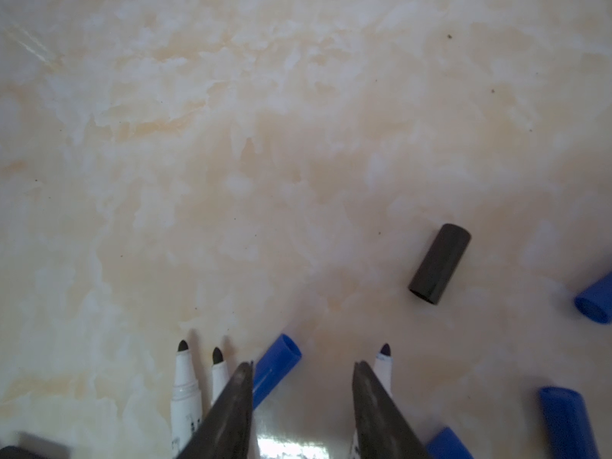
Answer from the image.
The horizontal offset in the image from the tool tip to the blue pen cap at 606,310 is 0.13 m to the right.
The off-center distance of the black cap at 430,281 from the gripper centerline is 0.06 m to the right.
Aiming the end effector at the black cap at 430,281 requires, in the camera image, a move up.
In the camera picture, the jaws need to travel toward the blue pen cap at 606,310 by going up.
